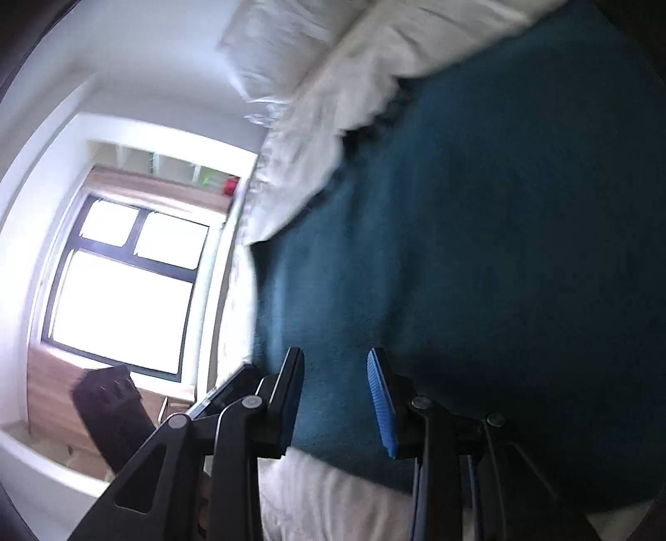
- Out of the surface at (465,304) and the surface at (177,162), which one is the farther away?
- The surface at (177,162).
- How far into the scene is the surface at (169,373), counting from the camera?
- 1.91 m.
- Please estimate how far the surface at (227,218) lies from the surface at (190,302).
- 0.90 m.
- Am I right that the surface at (410,331) is closer to the camera than the surface at (227,218), or not?
- Yes.
- What is the distance between the camera and the surface at (114,249)?
- 1.80 m.
